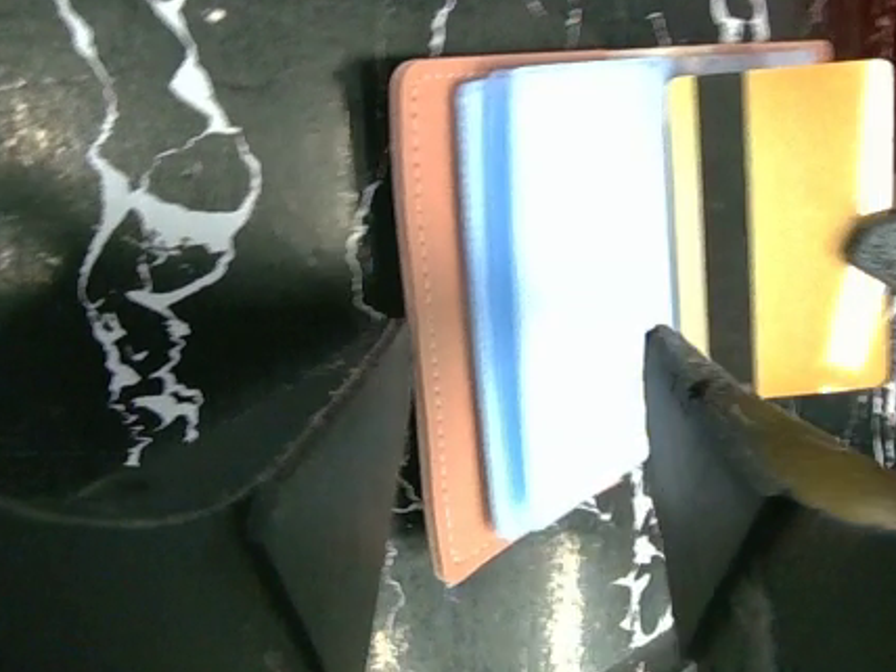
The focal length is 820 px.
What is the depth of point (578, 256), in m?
0.17
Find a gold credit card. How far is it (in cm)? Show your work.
Position in the image: (777, 153)
Edge pixels: (779, 70), (791, 394)
Size in pixels = √((791 − 779)² + (394 − 70)²) = 324 px
Real size ≈ 8.3 cm
Distance = focal length × real size / size in pixels = 820 × 8.3 / 324 = 21.0 cm
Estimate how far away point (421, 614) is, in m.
0.17
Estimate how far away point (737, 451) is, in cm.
8.7
